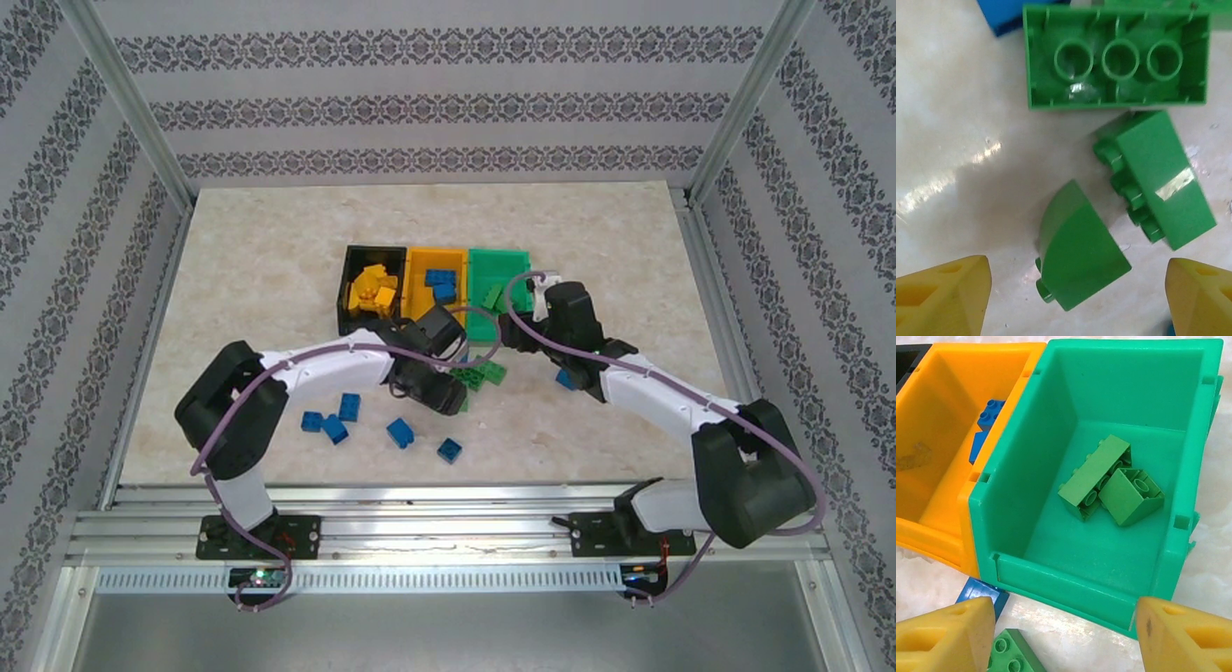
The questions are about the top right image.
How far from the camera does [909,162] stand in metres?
0.111

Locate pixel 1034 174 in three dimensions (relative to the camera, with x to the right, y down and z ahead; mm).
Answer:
(-13, 3, 118)

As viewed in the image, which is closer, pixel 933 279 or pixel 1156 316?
pixel 933 279

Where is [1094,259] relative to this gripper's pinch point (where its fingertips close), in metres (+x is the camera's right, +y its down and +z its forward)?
(0.006, -0.003, 0.002)

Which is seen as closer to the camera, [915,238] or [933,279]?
[933,279]

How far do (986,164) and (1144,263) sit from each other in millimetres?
88

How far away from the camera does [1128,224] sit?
12.8 cm

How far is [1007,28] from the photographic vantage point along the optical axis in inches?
4.02

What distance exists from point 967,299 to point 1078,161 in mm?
67

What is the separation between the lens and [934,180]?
0.114m

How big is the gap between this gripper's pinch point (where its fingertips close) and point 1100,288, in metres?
0.014

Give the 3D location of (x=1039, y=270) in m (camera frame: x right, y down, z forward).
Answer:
(-0.011, 0.046, 0.124)

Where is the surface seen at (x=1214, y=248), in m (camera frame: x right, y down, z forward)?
(0.077, 0.041, 0.136)

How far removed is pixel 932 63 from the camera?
0.346 ft

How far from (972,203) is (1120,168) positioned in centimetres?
6.4

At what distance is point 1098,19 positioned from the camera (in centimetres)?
9.4

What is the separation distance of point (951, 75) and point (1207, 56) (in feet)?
0.310

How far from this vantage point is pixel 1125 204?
0.126 meters

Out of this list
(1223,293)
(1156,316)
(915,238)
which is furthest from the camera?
(1156,316)

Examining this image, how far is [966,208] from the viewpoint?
0.117 meters

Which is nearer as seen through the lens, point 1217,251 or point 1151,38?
point 1151,38

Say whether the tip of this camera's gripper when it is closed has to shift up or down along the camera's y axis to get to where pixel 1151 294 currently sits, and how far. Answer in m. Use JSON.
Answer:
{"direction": "down", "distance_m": 0.029}

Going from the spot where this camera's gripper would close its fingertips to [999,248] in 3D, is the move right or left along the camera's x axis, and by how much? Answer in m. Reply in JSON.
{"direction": "left", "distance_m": 0.033}

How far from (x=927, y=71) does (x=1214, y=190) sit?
136mm

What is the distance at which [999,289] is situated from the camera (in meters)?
0.126

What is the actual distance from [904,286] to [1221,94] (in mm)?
138

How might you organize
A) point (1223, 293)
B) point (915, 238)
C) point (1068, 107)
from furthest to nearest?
point (915, 238)
point (1068, 107)
point (1223, 293)
